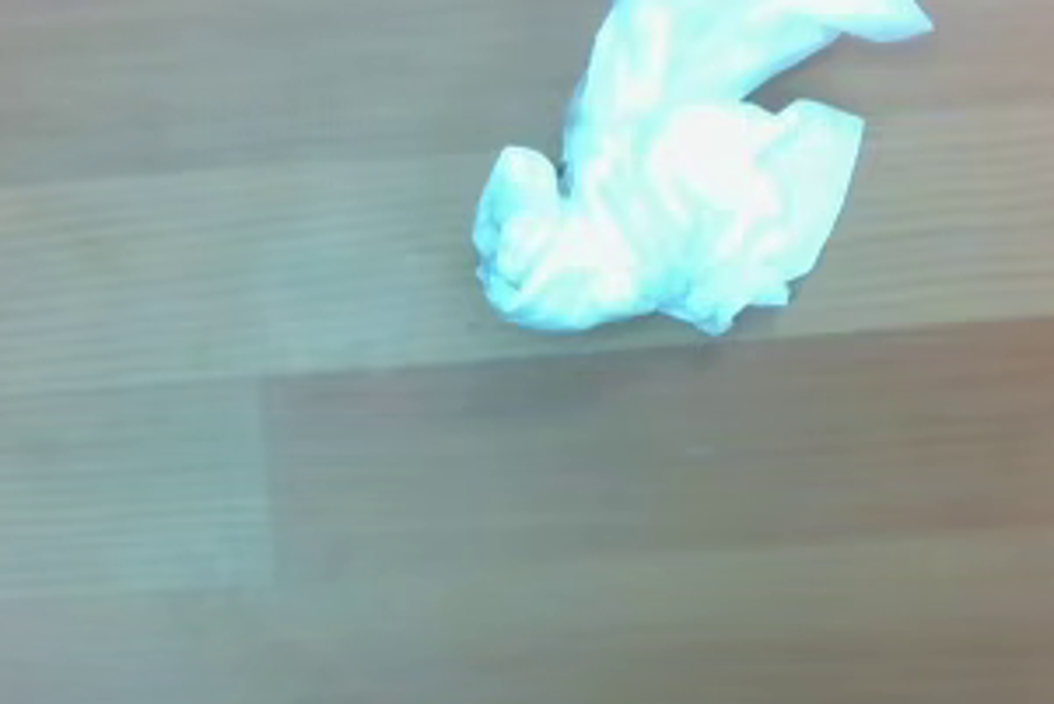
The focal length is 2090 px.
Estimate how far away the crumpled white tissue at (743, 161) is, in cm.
43.1
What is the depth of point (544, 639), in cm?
43.2
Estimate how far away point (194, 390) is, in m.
0.44
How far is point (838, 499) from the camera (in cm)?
43.2
